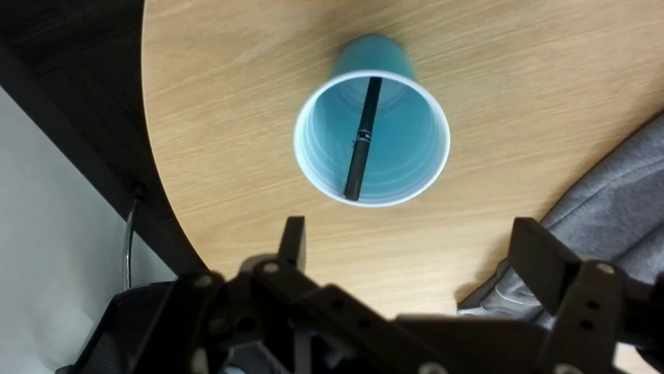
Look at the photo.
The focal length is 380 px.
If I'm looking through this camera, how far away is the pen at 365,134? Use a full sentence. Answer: The camera is separated from the pen at 365,134 by 26.5 centimeters.
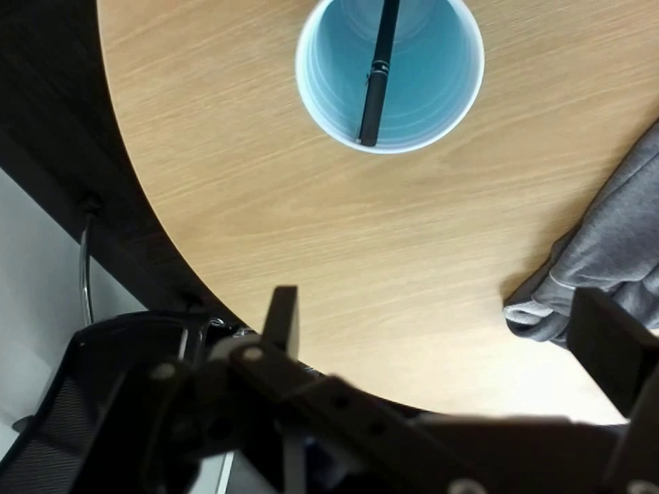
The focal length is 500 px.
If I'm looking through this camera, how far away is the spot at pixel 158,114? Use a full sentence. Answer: The camera is separated from the spot at pixel 158,114 by 41.5 centimeters.
